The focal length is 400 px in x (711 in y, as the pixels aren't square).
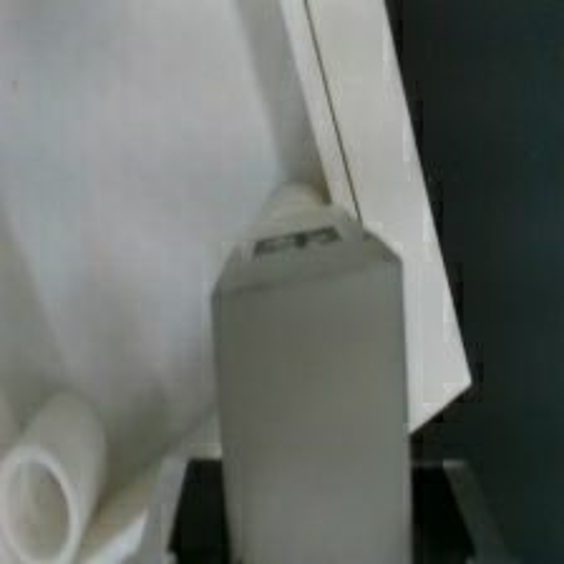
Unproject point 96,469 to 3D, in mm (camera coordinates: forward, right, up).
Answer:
(175, -83, -47)

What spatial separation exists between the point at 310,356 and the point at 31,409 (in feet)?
0.554

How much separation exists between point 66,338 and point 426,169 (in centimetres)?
15.7

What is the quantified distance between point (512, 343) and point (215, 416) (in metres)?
0.128

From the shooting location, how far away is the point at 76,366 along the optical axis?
177mm

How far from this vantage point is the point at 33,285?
171 millimetres

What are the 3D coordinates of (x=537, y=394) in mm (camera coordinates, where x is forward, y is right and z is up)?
(172, 108, -28)

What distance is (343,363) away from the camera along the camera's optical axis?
0.065 metres

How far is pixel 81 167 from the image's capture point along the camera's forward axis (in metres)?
0.162

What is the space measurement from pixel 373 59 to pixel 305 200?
39 mm

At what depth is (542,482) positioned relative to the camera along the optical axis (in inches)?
7.06

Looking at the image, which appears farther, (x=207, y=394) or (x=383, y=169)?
(x=207, y=394)

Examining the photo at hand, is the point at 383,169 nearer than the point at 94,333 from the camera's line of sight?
Yes

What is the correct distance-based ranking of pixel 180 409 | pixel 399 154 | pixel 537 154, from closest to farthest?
pixel 399 154, pixel 537 154, pixel 180 409

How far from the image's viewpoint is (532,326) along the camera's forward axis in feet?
0.548

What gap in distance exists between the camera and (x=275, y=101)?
0.506ft

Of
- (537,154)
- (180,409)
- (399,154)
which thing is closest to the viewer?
(399,154)

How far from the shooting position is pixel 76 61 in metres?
0.155

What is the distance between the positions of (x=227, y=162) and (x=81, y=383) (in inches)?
3.46

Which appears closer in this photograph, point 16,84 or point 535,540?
point 16,84

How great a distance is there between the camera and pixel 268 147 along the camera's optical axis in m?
0.157

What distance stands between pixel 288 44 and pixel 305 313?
10.0cm

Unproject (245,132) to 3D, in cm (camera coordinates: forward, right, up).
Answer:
(15.7, -1.6, 3.2)
